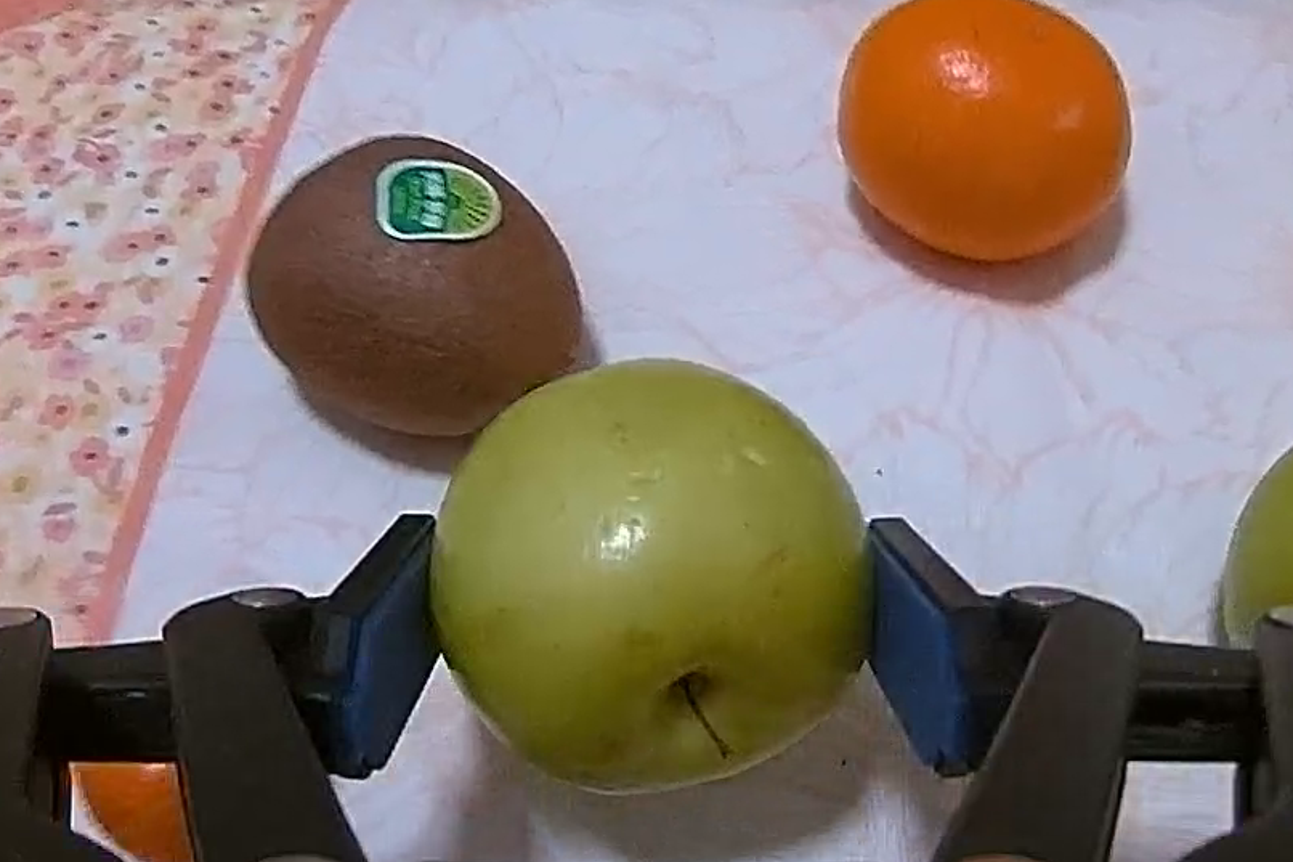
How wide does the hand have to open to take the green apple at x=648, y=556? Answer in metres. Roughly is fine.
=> 0.05
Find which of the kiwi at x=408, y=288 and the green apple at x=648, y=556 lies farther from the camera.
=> kiwi
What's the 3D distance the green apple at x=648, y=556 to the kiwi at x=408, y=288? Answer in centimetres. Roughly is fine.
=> 9
